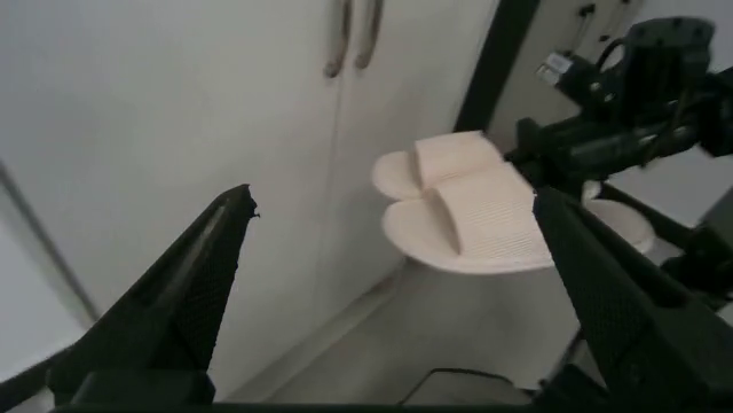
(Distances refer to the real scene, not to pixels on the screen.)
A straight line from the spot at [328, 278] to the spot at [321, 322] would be 14.1 cm long.
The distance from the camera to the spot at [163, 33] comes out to 23.6 cm.
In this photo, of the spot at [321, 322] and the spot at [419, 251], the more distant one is the spot at [321, 322].
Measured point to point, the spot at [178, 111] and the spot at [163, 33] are 5.4 cm apart.
